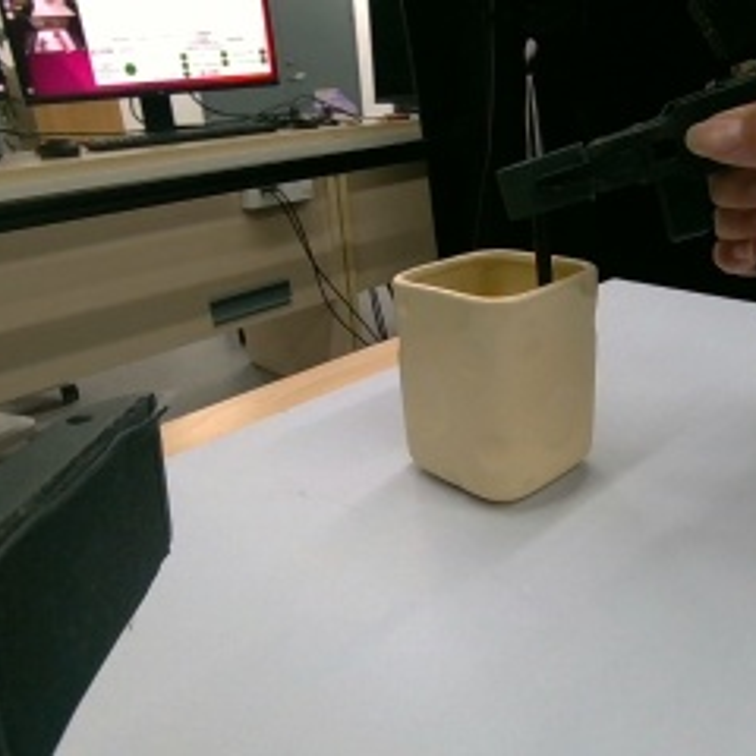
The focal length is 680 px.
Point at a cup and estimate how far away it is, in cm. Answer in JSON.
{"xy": [496, 332], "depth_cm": 29.9}
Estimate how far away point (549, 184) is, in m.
0.296
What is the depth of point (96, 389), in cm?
213.7
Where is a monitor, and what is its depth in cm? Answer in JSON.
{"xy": [143, 51], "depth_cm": 157.9}
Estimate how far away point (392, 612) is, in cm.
27.8
